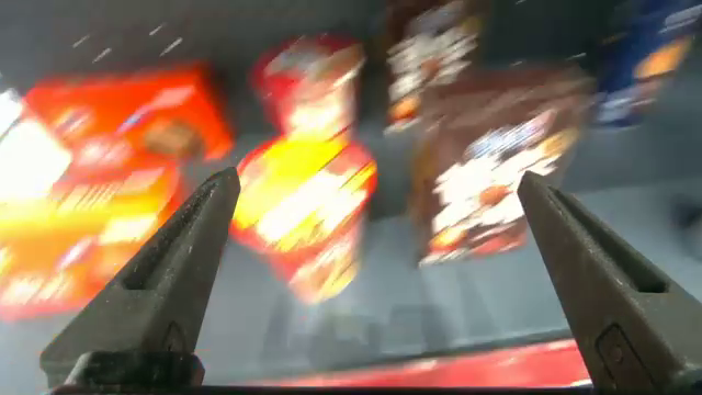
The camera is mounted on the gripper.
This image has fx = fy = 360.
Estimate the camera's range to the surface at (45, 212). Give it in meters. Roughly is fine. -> 0.23 meters
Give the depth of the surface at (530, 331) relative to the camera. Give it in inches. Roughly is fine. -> 10 inches
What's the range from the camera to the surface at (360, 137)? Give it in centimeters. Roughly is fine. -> 42 centimeters
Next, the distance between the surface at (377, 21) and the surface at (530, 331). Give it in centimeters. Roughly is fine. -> 31 centimeters
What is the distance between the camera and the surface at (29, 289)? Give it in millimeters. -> 281 millimeters
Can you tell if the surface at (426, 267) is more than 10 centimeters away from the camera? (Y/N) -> Y
